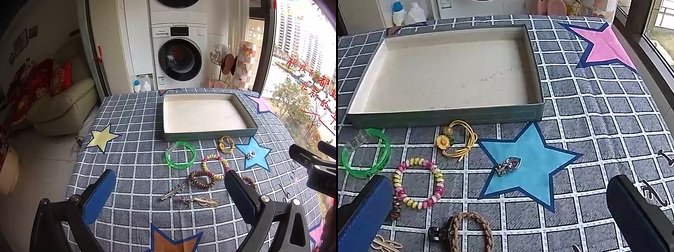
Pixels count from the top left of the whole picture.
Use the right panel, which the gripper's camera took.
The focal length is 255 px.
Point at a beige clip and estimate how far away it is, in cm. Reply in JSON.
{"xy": [386, 246], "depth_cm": 23.6}
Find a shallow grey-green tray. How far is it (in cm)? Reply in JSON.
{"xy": [443, 114], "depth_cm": 33.4}
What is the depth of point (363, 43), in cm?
52.3
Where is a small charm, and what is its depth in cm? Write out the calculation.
Pixel: (507, 166)
Opposite edges: (496, 174), (519, 158)
Size in pixels = √((519 - 496)² + (174 - 158)²) = 28 px
True size ≈ 3.5 cm
Depth = focal length × true size / size in pixels = 255 × 3.5 / 28 = 31.9 cm
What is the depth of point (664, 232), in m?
0.063
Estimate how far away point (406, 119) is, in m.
0.339
